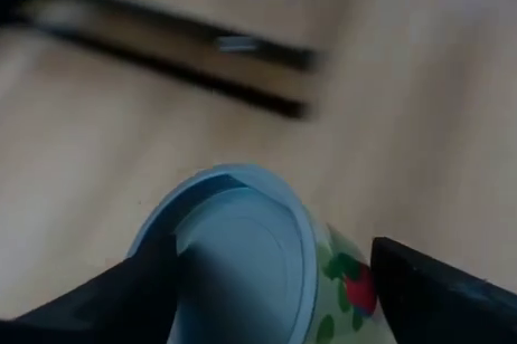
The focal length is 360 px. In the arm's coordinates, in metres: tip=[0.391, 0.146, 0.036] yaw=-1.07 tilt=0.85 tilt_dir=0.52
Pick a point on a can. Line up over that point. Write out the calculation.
Can: at (279, 330)
Spot straight below the gripper: (284, 257)
Gap right in the image ≈ -0.003 m
Gap up in the image ≈ -0.024 m
Image right, in the arm's axes = (cos(yaw), sin(yaw)) = (cos(-1.07), sin(-1.07)) = (0.480, -0.877)
Image up, in the arm's axes = (-sin(yaw), cos(yaw)) = (0.877, 0.480)
Move = gap right * image right + gap up * image up = -0.003 * (0.480, -0.877) + (-0.024) * (0.877, 0.480) = (-0.022, -0.009) m
Target = tip + move = (0.391, 0.146) + (-0.022, -0.009) = (0.369, 0.137) m
Length of the move = sqrt((-0.022)^2 + (-0.009)^2) = 0.024 m
Already lined up (within 0.02 m)? 0.024 >= 0.02, so no
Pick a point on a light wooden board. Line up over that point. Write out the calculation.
Light wooden board: at (443, 158)
Spot straight below the gripper: (284, 257)
Gap right in the image ≈ 0.082 m
Gap up in the image ≈ 0.062 m
Image right, in the arm's axes = (cos(yaw), sin(yaw)) = (cos(-1.07), sin(-1.07)) = (0.480, -0.877)
Image up, in the arm's axes = (-sin(yaw), cos(yaw)) = (0.877, 0.480)
Move = gap right * image right + gap up * image up = 0.082 * (0.480, -0.877) + 0.062 * (0.877, 0.480) = (0.094, -0.042) m
Target = tip + move = (0.391, 0.146) + (0.094, -0.042) = (0.485, 0.104) m
Length of the move = sqrt(0.094^2 + (-0.042)^2) = 0.103 m
Already lined up (within 0.02 m)? 0.103 >= 0.02, so no
